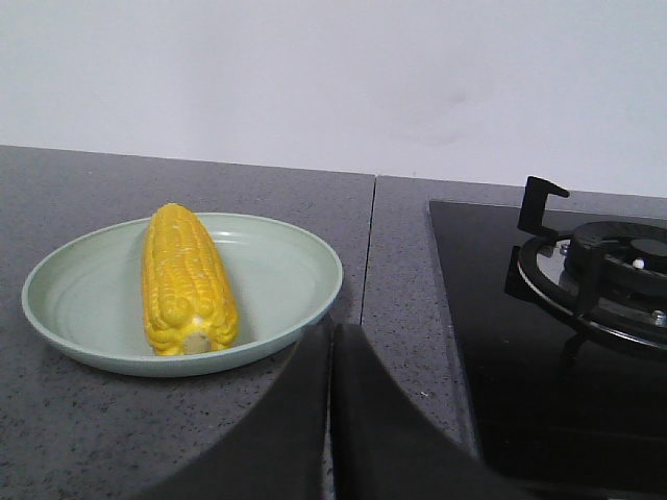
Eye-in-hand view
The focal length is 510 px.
Input: Point to the counter.
Output: (367, 245)
Input: At what distance from the camera does pixel (122, 263) appear, in centimeters?
Output: Roughly 38.2 cm.
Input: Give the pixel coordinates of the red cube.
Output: This image doesn't seem to have a red cube in it.
Input: Checking: how far is the gas burner from my camera right now, in centimeters?
Output: The depth is 36.7 cm.
Input: Report the depth difference of pixel (240, 36) with respect to pixel (384, 276). In centimeters, please.
Output: 20.9 cm, approximately.
Input: Does this frame include the green plate?
Output: yes
